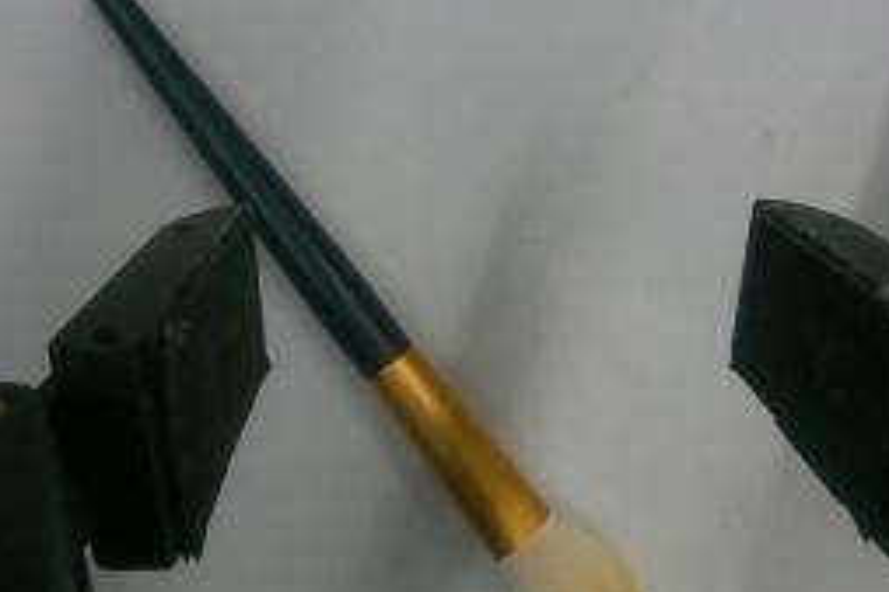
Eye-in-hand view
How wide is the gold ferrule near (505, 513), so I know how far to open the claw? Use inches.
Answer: About 0.5 in.
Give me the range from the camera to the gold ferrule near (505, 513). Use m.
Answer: About 0.154 m.
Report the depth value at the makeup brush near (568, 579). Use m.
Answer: About 0.155 m.
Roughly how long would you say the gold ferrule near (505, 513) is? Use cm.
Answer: About 4.5 cm.
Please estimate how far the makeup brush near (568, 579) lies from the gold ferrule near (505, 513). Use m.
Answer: About 0.019 m.
